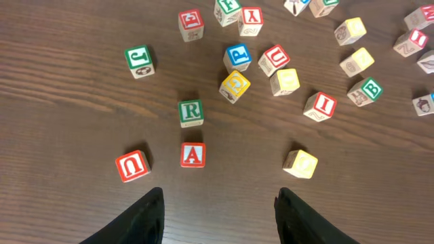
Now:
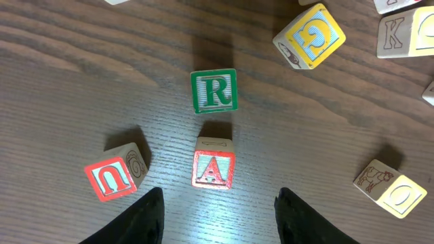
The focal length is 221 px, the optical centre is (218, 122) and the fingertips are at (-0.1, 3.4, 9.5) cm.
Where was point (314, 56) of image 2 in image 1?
[238, 91]
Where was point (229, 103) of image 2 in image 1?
[198, 116]
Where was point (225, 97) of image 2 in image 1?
[196, 113]
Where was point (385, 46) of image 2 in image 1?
[274, 89]
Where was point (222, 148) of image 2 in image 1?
[197, 142]
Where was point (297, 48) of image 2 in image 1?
[229, 89]
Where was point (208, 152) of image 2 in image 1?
[189, 144]
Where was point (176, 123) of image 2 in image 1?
[169, 136]
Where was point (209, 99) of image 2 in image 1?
[188, 114]
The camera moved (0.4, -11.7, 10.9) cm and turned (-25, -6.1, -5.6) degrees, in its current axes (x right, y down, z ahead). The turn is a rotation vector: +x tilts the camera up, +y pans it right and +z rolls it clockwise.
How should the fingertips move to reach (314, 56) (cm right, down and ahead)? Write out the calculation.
Match in image 1: (238, 91)
Lens distortion: small
Without the rotation = (238, 91) rotated by (25, 6.1, 5.6) degrees = (277, -19)
Disparity in y = -19 − 56 = -75 px
Pixels from centre = -19 − 122 = -141 px
Depth = (focal length × move down − pixels from centre × move ahead) / disparity = (221 × (-11.7) − (-141) × 10.9) / (-75) = (-2585.7 − (-1536.9)) / (-75) = -1048.8 / (-75) = 14.0 cm
Right of the camera = (x − centre x) × depth / focal length = (314 − 218) × 14.0 / 221 = 6.1 cm
Down from the camera = (y − centre y) × depth / focal length = (56 − 122) × 14.0 / 221 = -4.2 cm
From the fingertips = (right, down, depth) − fingertips = (6.1, -4.2, 14.0) − (-0.1, 3.4, 9.5) = (6.2, -7.6, 4.5) cm
Between the fingers? no
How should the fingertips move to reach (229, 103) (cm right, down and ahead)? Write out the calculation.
Match in image 1: (198, 116)
Lens distortion: small
Without the rotation = (198, 116) rotated by (25, 6.1, 5.6) degrees = (227, 11)
Disparity in y = 11 − 103 = -92 px
Pixels from centre = 11 − 122 = -111 px
Depth = (focal length × move down − pixels from centre × move ahead) / disparity = (221 × (-11.7) − (-111) × 10.9) / (-92) = (-2585.7 − (-1209.9)) / (-92) = -1375.8 / (-92) = 15.0 cm
Right of the camera = (x − centre x) × depth / focal length = (229 − 218) × 15.0 / 221 = 0.7 cm
Down from the camera = (y − centre y) × depth / focal length = (103 − 122) × 15.0 / 221 = -1.3 cm
From the fingertips = (right, down, depth) − fingertips = (0.7, -1.3, 15.0) − (-0.1, 3.4, 9.5) = (0.8, -4.7, 5.5) cm
Between the fingers? no
